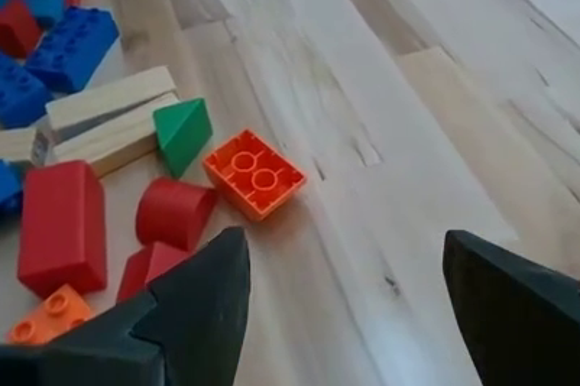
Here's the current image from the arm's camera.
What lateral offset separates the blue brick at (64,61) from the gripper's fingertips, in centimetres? Left 16.5 cm.
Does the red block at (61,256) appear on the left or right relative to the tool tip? Left.
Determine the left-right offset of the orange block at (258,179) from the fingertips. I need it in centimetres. Left 3.7 cm.
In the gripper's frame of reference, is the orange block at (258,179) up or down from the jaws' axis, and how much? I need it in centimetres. Down 3.6 cm.
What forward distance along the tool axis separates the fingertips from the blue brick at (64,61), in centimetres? 20.4 cm.
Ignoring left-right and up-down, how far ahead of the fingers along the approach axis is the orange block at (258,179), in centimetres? 13.2 cm.
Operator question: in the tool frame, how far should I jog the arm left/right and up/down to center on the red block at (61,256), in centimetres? Left 12.1 cm / down 5.4 cm.
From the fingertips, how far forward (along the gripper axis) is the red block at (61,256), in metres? 0.086 m.
